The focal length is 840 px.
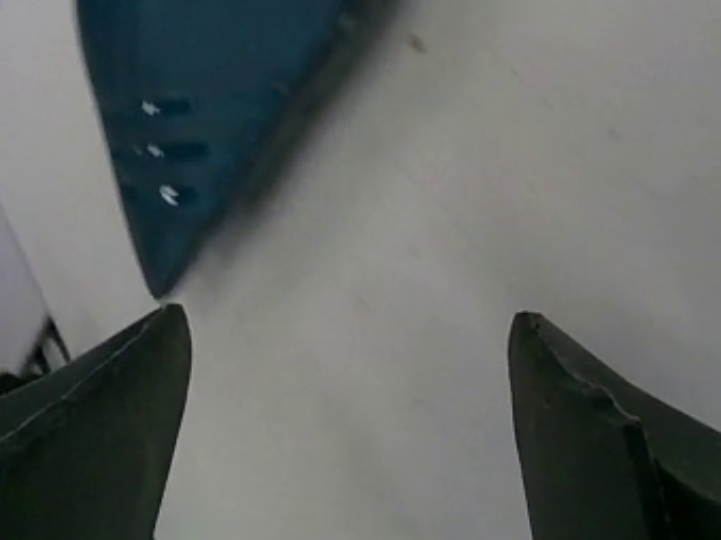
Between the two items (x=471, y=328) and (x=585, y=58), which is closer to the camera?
(x=585, y=58)

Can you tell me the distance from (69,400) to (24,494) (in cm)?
1.8

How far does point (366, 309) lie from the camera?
9.87 inches

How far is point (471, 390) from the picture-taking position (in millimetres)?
225

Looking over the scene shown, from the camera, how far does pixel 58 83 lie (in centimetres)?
37.5

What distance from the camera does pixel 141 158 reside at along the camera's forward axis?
287 millimetres

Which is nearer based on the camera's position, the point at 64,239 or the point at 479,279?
the point at 479,279

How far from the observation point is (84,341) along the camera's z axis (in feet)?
1.166

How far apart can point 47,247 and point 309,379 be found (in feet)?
0.566

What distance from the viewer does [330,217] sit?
26.1 centimetres

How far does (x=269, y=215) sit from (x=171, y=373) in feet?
0.478

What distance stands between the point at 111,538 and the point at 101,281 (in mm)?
251

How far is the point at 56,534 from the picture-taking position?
0.306ft

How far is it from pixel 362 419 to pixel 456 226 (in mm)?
66

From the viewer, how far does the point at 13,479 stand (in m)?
0.082

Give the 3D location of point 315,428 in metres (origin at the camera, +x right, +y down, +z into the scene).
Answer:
(-0.014, 0.050, 0.264)

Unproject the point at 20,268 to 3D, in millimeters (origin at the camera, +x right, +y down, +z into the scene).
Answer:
(-159, -1, 394)

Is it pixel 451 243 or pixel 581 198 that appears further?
pixel 451 243

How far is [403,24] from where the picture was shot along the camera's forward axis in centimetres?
24.4

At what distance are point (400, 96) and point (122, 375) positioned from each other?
0.495 ft

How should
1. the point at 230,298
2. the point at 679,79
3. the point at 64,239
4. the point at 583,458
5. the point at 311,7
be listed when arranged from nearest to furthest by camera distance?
the point at 583,458
the point at 679,79
the point at 311,7
the point at 230,298
the point at 64,239

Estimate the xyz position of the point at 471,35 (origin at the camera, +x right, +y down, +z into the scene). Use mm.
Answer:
(31, -65, 227)

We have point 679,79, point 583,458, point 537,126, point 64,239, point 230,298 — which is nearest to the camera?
point 583,458
